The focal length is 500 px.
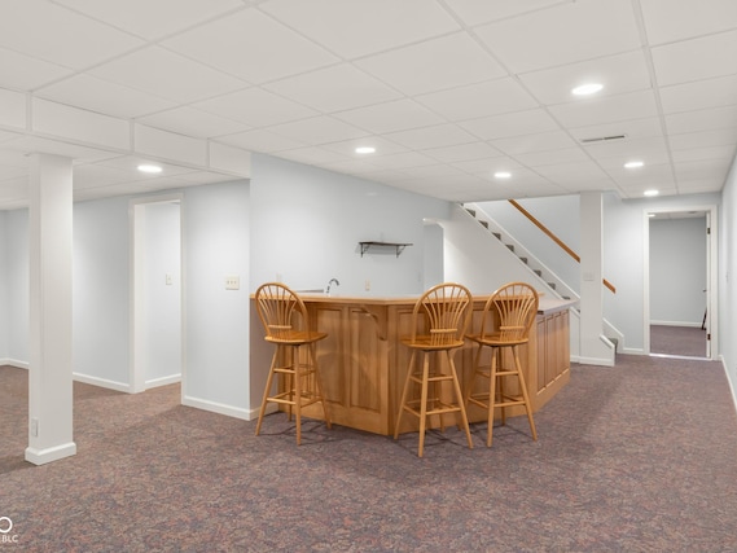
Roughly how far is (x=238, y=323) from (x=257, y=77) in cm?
238

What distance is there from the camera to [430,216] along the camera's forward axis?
7.57m

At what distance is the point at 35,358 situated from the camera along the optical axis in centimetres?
345

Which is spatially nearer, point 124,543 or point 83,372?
point 124,543

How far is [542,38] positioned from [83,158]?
3.24 meters

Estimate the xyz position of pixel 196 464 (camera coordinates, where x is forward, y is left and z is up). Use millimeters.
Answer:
(3395, 1165, -1270)

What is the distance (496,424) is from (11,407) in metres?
4.59

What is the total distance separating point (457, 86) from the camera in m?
2.91

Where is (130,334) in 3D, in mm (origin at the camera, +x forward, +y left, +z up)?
(5449, 2584, -632)

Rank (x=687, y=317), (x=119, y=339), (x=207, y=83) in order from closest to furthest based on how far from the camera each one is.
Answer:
1. (x=207, y=83)
2. (x=119, y=339)
3. (x=687, y=317)

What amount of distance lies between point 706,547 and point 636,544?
0.32 metres

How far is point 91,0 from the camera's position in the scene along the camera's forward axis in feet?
6.41

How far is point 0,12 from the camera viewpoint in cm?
202

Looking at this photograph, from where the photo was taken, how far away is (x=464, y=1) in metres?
1.97

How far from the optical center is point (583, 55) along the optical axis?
247 centimetres

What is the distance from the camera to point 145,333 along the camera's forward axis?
5554mm

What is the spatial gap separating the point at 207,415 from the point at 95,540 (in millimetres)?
2161

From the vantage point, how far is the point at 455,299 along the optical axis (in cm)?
366

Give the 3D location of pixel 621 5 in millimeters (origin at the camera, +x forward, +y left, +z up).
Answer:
(2009, -1018, 1091)

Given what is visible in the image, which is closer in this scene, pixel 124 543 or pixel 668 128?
pixel 124 543

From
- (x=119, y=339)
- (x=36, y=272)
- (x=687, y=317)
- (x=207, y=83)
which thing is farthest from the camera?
(x=687, y=317)

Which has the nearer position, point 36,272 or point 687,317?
point 36,272

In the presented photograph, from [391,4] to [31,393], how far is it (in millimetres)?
3401
